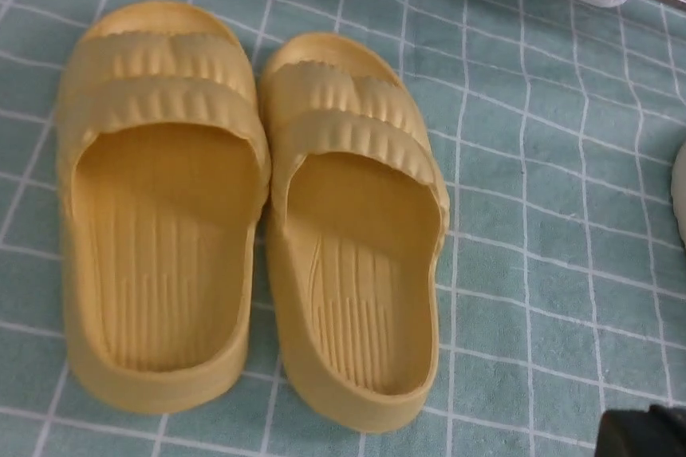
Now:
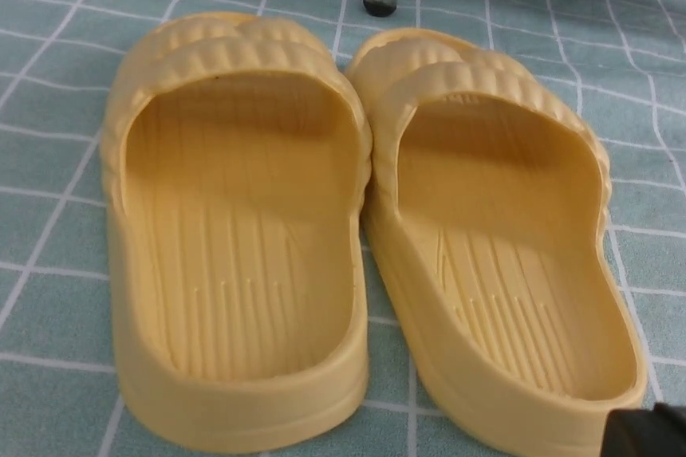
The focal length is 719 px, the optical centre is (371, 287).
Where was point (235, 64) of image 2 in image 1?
[165, 115]
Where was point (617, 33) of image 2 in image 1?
[519, 25]
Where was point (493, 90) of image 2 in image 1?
[365, 151]
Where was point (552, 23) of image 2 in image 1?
[463, 9]
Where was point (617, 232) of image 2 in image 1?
[460, 239]
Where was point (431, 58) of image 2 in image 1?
[328, 98]
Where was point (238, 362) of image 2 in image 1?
[153, 345]
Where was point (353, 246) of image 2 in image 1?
[247, 257]
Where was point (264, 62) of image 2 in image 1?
[188, 115]
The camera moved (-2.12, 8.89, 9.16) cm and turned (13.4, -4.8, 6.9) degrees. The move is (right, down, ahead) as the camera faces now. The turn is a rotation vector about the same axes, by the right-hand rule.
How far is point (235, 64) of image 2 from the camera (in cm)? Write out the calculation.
Same point in image 1: (165, 115)
Lens distortion: small
Corrected for the turn = (165, 115) rotated by (-13.4, 4.8, -6.9) degrees = (225, 309)
Parallax in y = 309 − 64 = 245 px
Pixels from centre = 309 − 287 = 22 px
Depth = (focal length × move down − pixels from centre × move ahead) ÷ parallax = (719 × 8.89 − 22 × 9.16) ÷ 245 = (6391.91 − 201.52) ÷ 245 = 6190.39 ÷ 245 = 25.3 cm
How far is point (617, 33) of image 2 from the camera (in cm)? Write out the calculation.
Same point in image 1: (519, 25)
Lens distortion: small
Corrected for the turn = (519, 25) rotated by (-13.4, 4.8, -6.9) degrees = (551, 182)
Parallax in y = 182 − 33 = 149 px
Pixels from centre = 182 − 287 = -105 px
Depth = (focal length × move down − pixels from centre × move ahead) ÷ parallax = (719 × 8.89 − (-105) × 9.16) ÷ 149 = (6391.91 − (-961.8)) ÷ 149 = 7353.71 ÷ 149 = 49.4 cm
